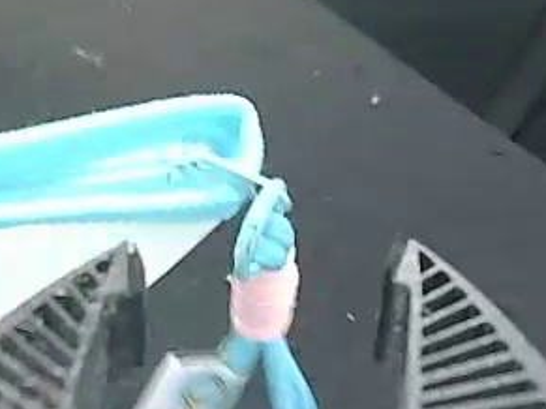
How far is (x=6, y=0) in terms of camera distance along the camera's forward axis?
1.610 ft

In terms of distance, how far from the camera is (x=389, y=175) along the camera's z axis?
18.34 inches

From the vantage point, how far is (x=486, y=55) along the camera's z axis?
0.827 meters

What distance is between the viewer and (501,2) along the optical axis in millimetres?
792

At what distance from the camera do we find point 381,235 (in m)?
0.435

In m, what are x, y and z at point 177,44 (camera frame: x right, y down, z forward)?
(-0.057, -0.096, 0.499)

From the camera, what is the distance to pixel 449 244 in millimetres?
442

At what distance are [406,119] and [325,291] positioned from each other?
0.468ft

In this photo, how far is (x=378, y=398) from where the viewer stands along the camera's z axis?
374 mm

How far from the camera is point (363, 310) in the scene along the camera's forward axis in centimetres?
40.2

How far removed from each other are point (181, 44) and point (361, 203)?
148mm

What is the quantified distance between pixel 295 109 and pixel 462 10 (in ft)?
1.279

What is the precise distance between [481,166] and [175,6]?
8.17 inches

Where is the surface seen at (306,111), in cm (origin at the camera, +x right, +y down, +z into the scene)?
(1.9, -5.3, 48.5)

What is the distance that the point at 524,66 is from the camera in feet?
2.699

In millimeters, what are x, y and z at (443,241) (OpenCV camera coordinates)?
(86, 18, 442)

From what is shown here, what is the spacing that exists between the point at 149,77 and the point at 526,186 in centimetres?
21.9
